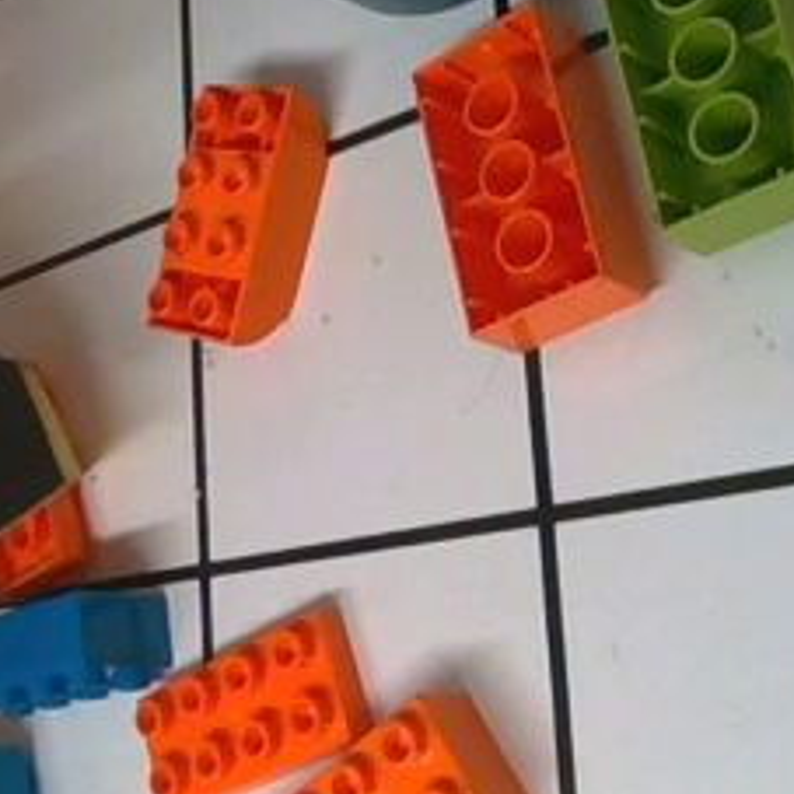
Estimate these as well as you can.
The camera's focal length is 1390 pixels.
If the orange lego at [536, 187] and the green lego at [736, 117] swapped places, which one would move leftward in the picture, the green lego at [736, 117] or the orange lego at [536, 187]?
[A] the green lego [B] the orange lego
-> [A]
Using only one horizontal arrow key, which one, left or right, walks a crosshair from the green lego at [736, 117] onto the orange lego at [536, 187]?
[A] left [B] right
-> [A]
